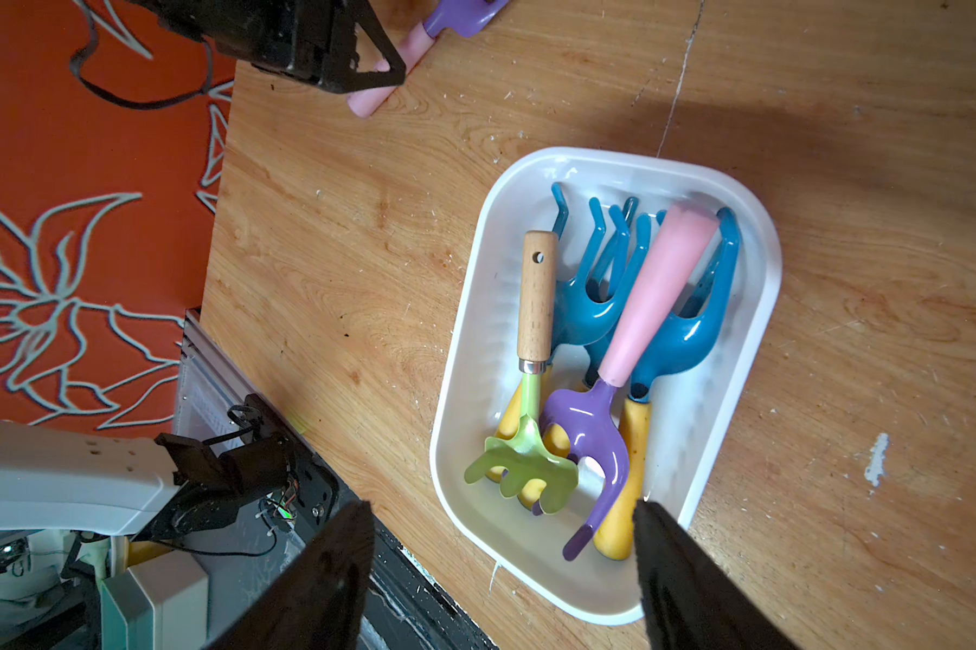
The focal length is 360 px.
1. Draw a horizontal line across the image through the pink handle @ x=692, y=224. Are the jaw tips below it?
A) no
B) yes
B
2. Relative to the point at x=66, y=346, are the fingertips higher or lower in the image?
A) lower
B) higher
A
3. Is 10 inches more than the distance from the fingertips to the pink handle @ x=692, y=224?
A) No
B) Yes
B
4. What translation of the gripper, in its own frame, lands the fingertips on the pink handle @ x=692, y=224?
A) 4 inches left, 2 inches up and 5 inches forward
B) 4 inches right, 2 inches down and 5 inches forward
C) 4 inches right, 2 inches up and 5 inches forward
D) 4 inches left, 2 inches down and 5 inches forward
C
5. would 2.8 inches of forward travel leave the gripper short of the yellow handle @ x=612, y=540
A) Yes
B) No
A
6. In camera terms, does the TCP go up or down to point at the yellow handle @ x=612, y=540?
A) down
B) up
A
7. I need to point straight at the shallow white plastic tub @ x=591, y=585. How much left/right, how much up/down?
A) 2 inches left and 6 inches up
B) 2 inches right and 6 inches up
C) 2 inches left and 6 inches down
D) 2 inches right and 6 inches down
D
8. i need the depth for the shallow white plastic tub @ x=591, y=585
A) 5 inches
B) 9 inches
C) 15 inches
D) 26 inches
B
